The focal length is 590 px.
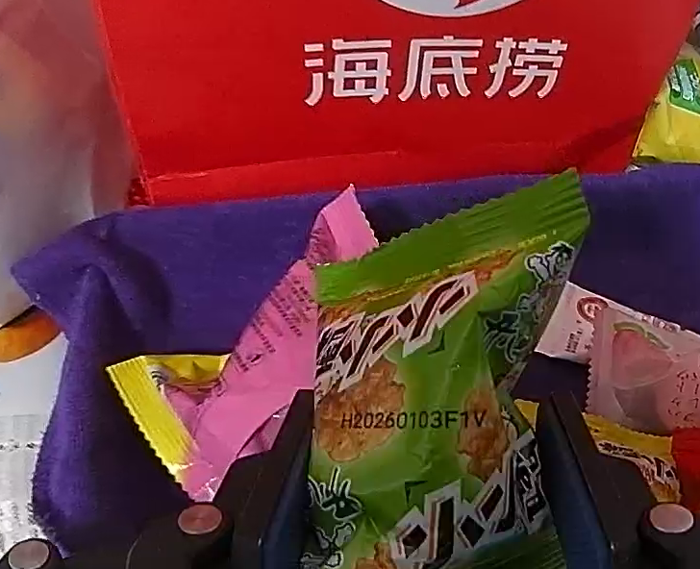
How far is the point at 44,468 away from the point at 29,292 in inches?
2.67

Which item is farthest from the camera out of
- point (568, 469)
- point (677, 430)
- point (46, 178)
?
point (46, 178)

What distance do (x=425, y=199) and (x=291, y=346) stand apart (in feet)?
0.33

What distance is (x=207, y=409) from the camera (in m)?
0.16

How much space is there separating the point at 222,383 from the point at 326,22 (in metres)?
0.12

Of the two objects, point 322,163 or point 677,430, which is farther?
point 322,163

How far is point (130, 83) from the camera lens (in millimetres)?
181

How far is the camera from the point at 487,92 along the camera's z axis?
20.9 centimetres

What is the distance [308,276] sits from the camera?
0.18 meters

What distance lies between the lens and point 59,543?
0.481ft

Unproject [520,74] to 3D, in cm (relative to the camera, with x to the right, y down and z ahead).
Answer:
(6.2, -7.8, 20.3)

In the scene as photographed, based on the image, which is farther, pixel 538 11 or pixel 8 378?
pixel 8 378

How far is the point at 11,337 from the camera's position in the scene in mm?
229

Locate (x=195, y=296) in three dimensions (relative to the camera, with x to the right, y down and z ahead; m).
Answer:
(-0.061, 0.005, 0.228)

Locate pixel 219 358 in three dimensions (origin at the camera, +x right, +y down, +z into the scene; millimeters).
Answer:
(-47, 27, 207)

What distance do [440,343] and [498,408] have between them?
0.58 inches

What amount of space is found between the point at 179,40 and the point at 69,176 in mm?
81

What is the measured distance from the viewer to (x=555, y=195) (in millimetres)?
94

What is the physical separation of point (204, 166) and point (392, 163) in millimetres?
74

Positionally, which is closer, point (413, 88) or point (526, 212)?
point (526, 212)

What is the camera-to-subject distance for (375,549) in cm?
8.8

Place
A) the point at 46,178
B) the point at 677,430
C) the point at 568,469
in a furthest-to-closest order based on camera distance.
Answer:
the point at 46,178 → the point at 677,430 → the point at 568,469

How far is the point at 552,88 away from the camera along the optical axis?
0.21m
